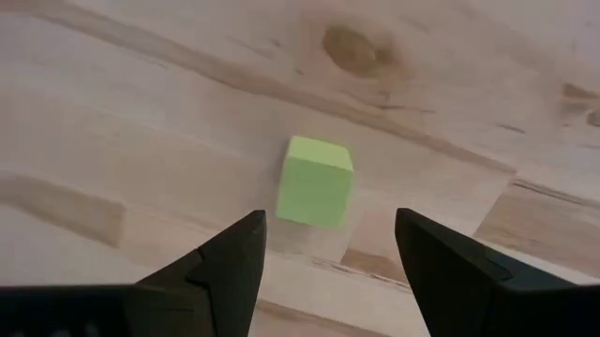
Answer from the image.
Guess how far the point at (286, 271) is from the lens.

Around 18.6 cm.

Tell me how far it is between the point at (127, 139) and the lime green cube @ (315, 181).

10.5 cm or so.

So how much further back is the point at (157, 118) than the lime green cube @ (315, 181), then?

2.7 cm behind.

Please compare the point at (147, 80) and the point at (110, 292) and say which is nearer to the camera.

The point at (110, 292) is nearer.

